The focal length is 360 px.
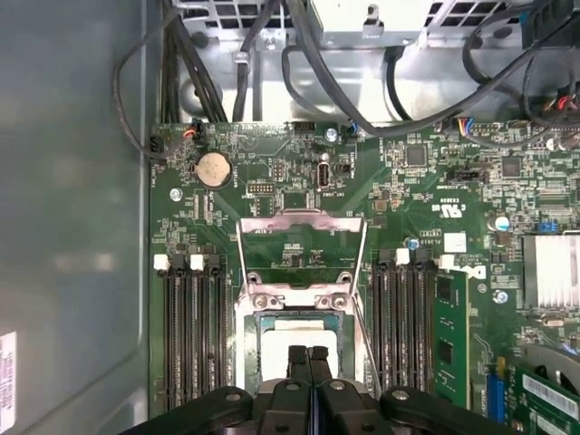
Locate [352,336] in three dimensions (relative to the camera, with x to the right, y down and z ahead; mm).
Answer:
(38, 68, 211)

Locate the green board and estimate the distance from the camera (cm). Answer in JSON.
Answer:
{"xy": [273, 173], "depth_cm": 21.9}

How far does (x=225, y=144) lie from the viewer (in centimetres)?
22.0

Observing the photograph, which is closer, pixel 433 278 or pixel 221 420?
pixel 221 420

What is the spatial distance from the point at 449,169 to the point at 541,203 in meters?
0.06

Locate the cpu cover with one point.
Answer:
(304, 218)

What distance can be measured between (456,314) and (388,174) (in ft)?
0.29

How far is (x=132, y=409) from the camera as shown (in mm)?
198

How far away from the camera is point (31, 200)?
0.403 ft

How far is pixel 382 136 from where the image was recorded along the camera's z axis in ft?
0.68

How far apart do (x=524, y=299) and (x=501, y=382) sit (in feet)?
0.17

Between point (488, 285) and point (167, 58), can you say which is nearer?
point (488, 285)

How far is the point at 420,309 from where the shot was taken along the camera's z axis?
211 mm

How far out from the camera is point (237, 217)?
0.22 meters

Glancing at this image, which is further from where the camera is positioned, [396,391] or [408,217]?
[408,217]

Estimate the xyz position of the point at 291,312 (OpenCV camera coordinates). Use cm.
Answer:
(0.2, 5.3, 21.0)

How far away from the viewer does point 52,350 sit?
0.13 metres

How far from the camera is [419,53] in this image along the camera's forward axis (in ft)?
0.77

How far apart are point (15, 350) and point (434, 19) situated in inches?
10.44
